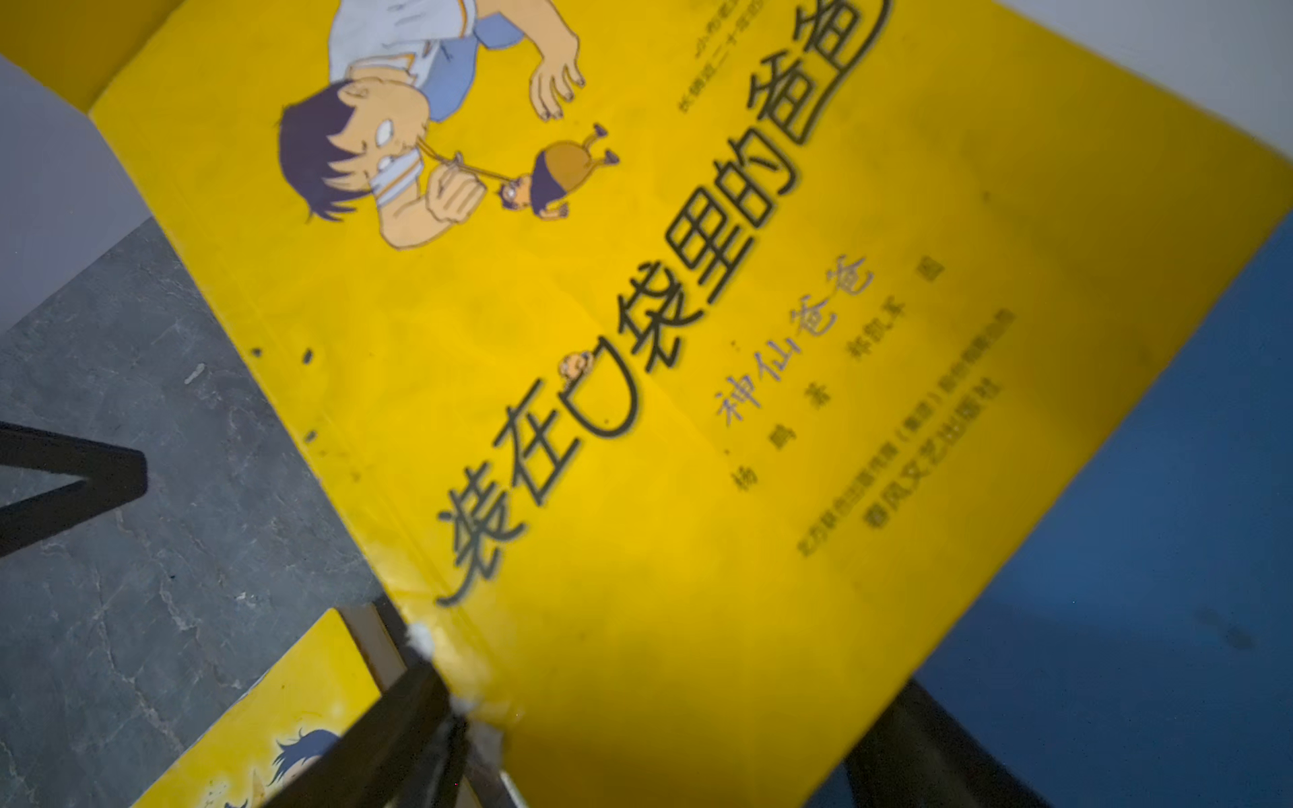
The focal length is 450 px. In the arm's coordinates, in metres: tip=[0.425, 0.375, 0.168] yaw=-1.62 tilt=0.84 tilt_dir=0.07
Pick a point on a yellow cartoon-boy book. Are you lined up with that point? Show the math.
Yellow cartoon-boy book: at (699, 351)
Spot straight below the gripper: (648, 647)
Gap right in the picture ≈ 0.014 m
Gap up in the picture ≈ 0.047 m
Picture right, in the arm's axes = (cos(yaw), sin(yaw)) = (cos(-1.62), sin(-1.62)) = (-0.049, -0.999)
Picture up, in the arm's axes = (-sin(yaw), cos(yaw)) = (0.999, -0.049)
Move = gap right × picture right + gap up × picture up = 0.014 × (-0.049, -0.999) + 0.047 × (0.999, -0.049) = (0.046, -0.016) m
Goal = tip + move = (0.425, 0.375) + (0.046, -0.016) = (0.471, 0.359) m
Distance to move = √(0.046² + (-0.016)²) = 0.049 m
Lined up (within 0.02 m)? 0.049 ≥ 0.02, so no
